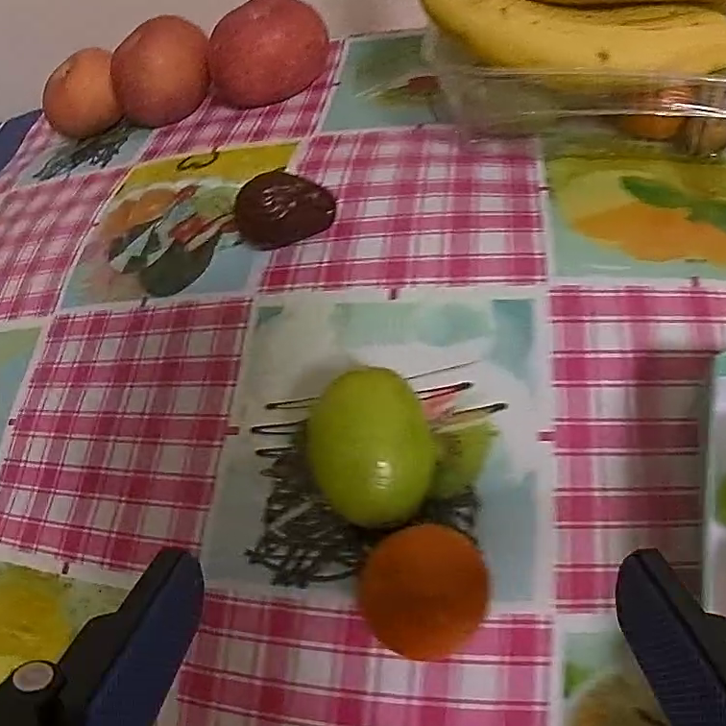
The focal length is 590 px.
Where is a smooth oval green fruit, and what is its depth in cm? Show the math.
Pixel: (368, 432)
Endpoints: (311, 468), (429, 428)
Size in the image = √((429 - 311)² + (468 - 428)²) = 125 px
Real size ≈ 3.8 cm
Distance = focal length · real size / size in the image = 590 · 3.8 / 125 = 17.9 cm
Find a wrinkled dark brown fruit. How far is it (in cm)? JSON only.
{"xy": [277, 211], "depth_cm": 23.4}
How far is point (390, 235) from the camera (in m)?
0.247
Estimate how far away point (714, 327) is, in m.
0.201
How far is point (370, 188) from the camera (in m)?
0.267
